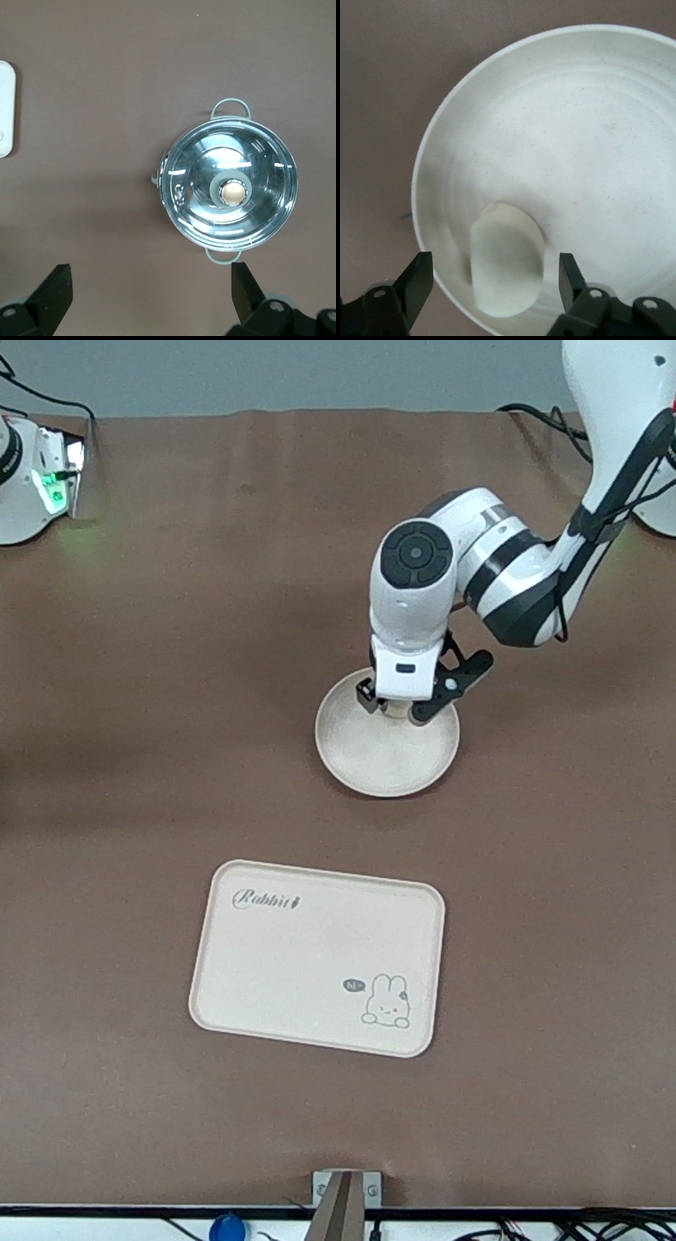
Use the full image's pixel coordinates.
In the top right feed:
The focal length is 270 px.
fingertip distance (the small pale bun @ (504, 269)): 0.7 cm
